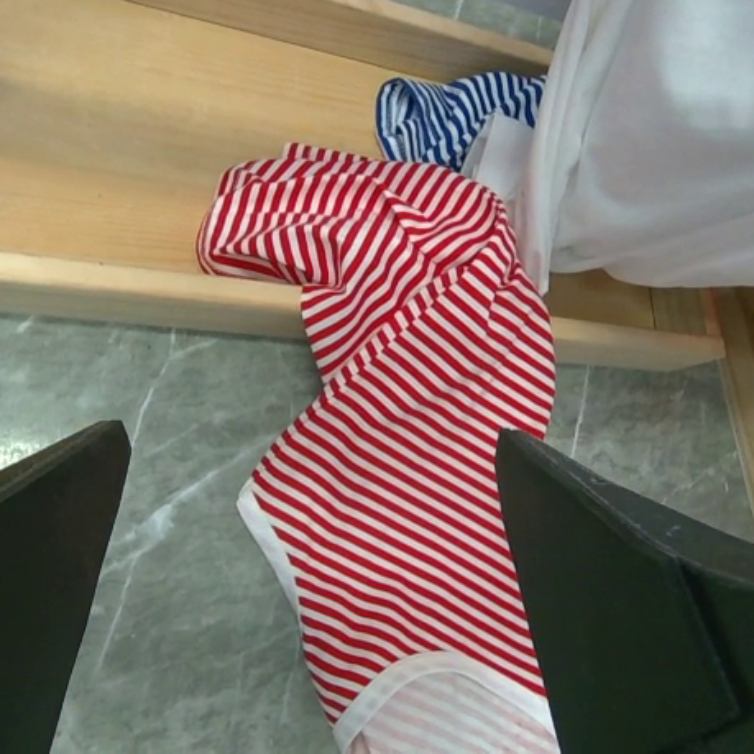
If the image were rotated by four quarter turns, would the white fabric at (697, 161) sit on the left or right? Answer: Right
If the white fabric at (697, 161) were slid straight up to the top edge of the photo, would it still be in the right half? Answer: Yes
